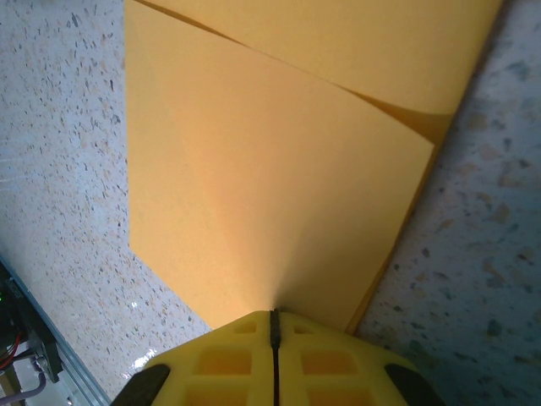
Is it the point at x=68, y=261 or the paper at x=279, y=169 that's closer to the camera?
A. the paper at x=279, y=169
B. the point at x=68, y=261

A

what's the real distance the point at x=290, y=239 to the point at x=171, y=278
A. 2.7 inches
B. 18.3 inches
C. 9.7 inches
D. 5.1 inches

A

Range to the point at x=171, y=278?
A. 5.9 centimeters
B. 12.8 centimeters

B

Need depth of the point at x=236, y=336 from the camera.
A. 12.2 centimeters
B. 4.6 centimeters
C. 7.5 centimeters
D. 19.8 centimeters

C

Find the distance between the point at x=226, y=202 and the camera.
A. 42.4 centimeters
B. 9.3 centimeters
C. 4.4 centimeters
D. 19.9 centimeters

B

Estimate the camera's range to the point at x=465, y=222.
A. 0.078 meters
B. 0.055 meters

B

